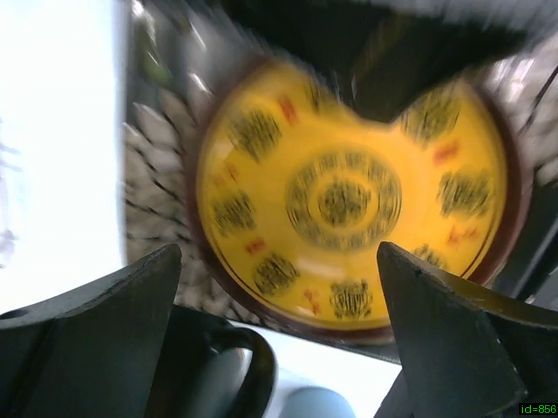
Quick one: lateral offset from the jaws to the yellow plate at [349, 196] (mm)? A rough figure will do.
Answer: It's 36 mm right.
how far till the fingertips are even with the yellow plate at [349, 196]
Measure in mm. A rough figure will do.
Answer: Looks like 30 mm.
